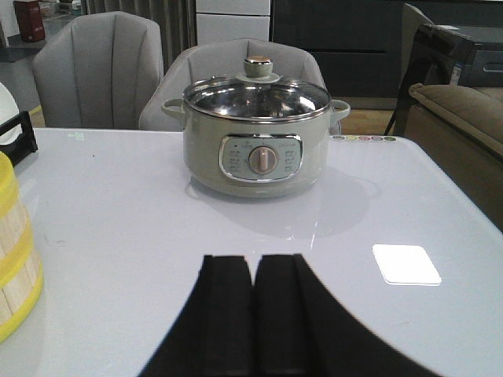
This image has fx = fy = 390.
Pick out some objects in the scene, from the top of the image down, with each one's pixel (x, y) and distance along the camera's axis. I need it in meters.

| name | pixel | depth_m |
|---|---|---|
| black appliance | [466, 56] | 1.639 |
| gray upholstered chair | [197, 63] | 0.950 |
| gray upholstered chair | [100, 70] | 1.411 |
| brown cushion | [476, 113] | 1.275 |
| brown sofa | [460, 128] | 1.320 |
| white square coaster | [398, 265] | 0.484 |

